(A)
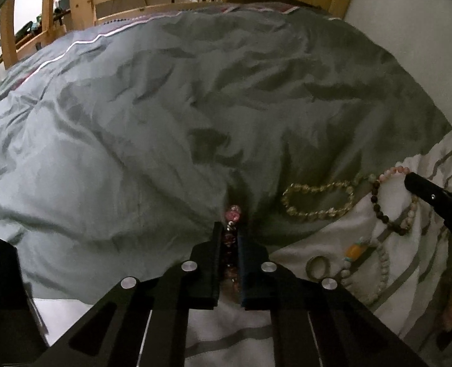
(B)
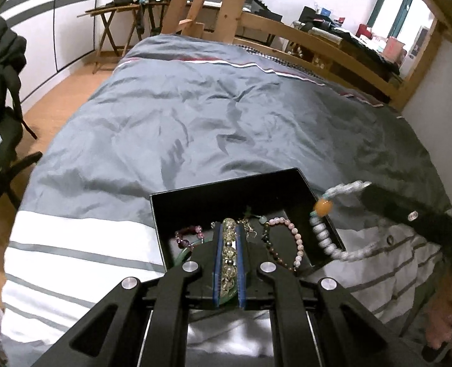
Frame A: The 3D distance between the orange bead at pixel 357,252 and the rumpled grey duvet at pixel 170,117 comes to 0.22 m.
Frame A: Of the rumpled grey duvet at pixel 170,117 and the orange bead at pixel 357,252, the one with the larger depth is the rumpled grey duvet.
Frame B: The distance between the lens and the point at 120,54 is 1.64 m.
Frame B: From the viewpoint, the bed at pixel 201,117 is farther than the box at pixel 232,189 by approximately 0.11 m.
